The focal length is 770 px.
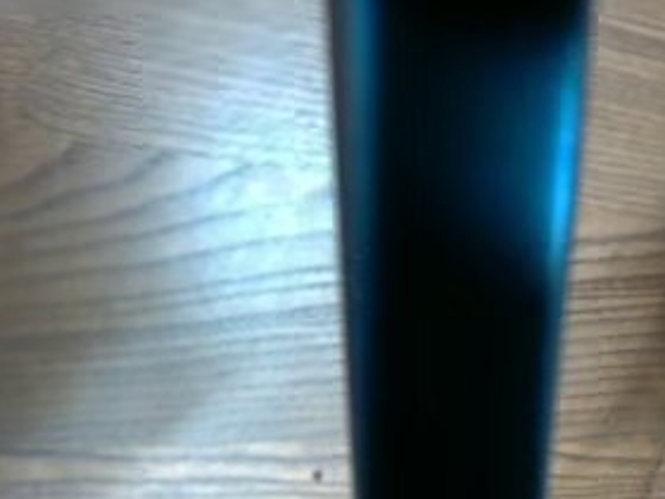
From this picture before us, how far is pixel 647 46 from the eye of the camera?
1.247 ft

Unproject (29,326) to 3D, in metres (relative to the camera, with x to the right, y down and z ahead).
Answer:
(-0.113, 0.030, 0.311)

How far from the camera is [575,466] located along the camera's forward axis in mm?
382

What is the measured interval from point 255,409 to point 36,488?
0.088 meters

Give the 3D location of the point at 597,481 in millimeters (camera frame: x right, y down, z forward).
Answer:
(139, 122, 387)

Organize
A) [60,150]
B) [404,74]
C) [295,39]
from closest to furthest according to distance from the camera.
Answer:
[404,74]
[60,150]
[295,39]

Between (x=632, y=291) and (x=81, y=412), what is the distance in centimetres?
26.6

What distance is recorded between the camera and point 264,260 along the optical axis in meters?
0.334

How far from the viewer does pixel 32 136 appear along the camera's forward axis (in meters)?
0.309

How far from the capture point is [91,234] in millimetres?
316

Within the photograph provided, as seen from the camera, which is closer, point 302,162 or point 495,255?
point 495,255

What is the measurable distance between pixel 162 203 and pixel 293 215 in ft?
0.173

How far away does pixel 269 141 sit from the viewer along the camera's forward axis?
1.089ft

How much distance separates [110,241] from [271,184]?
0.221ft

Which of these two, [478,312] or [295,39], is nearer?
[478,312]

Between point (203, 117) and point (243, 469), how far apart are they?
0.148 metres

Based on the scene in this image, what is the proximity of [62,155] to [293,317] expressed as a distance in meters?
0.109

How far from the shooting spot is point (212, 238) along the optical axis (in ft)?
1.077

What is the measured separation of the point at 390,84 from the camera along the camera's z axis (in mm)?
43

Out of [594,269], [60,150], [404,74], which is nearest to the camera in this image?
[404,74]

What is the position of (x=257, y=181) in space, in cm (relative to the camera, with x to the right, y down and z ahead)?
(-3.0, -2.8, 33.2)

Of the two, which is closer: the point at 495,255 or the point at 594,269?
the point at 495,255

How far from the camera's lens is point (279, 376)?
33.9 centimetres
